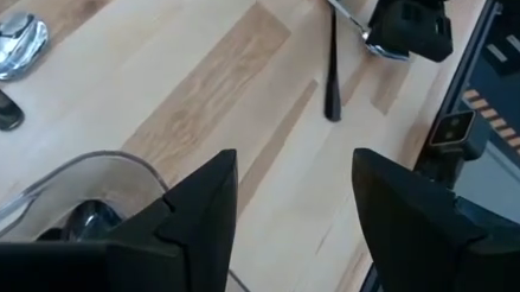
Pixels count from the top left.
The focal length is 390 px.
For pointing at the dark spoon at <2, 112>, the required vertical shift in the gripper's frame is down.
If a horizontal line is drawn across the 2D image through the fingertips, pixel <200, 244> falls below it.
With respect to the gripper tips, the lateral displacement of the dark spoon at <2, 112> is 19.0 cm to the left.
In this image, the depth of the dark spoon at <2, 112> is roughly 26.4 cm.
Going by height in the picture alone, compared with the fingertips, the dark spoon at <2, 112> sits higher.
